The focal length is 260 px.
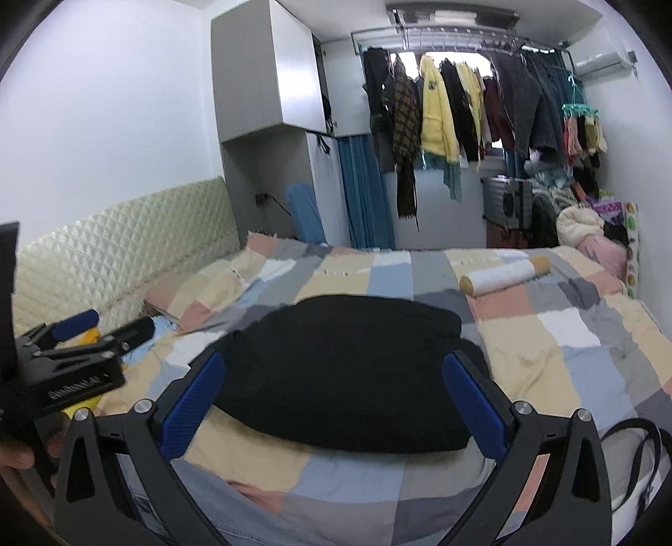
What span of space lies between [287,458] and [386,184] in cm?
242.0

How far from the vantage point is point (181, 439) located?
6.4 centimetres

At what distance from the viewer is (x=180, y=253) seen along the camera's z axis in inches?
43.96

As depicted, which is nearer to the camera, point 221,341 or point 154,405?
point 154,405

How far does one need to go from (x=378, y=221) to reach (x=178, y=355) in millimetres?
2181

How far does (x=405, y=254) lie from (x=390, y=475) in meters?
0.969

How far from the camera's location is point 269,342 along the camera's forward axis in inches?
18.03

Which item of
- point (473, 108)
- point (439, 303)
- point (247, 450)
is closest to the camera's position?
point (247, 450)

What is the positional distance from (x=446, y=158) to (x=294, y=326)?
53.36 inches

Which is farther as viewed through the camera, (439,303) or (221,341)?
(439,303)

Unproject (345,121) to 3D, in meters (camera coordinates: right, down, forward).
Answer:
(0.121, -1.443, 2.094)

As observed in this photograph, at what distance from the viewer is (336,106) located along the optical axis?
204.1 cm

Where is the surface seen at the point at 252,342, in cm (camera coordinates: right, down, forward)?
(-15.3, 12.5, 46.8)

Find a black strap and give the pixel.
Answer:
[637,458]

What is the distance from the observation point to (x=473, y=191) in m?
2.192

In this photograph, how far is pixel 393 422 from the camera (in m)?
0.321

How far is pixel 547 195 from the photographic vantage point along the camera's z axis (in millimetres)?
1487

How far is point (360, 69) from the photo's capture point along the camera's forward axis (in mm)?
1823
